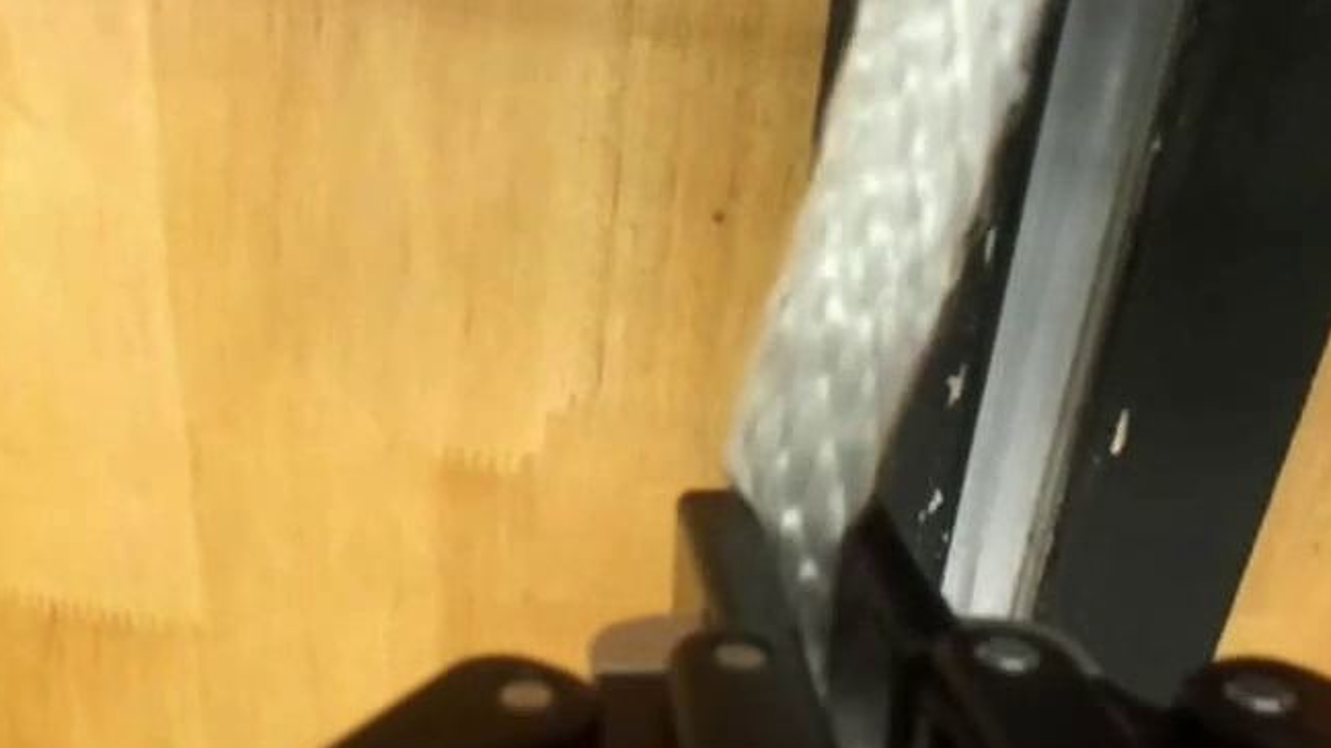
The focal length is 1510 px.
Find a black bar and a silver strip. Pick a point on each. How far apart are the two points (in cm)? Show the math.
Black bar: at (1317, 79), depth ≈ 17.4 cm
Silver strip: at (1112, 116), depth ≈ 18.3 cm
Offset in the image plane ≈ 2.0 cm
Depth offset = 18.3 − 17.4 = 0.9 cm
Straight-line distance = √(offset in the image plane² + depth offset²) = √(2.0² + 0.9²) = 2.2 cm
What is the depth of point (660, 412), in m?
0.29
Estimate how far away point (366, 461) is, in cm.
31.0
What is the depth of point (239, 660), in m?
0.35
